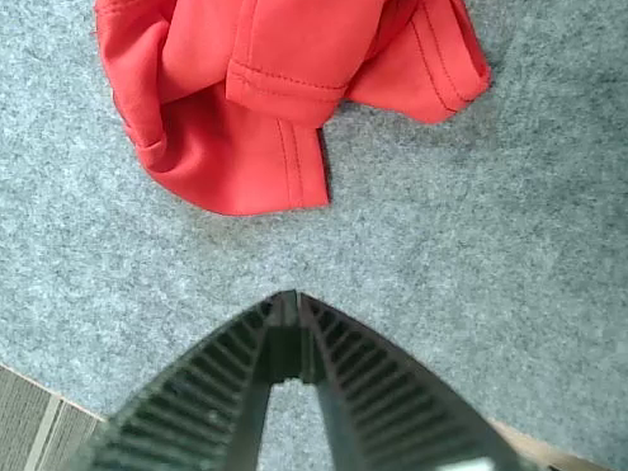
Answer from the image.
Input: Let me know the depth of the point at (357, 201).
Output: 25.9 cm
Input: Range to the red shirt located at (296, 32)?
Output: 20.5 cm
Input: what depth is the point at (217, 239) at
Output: 27.8 cm
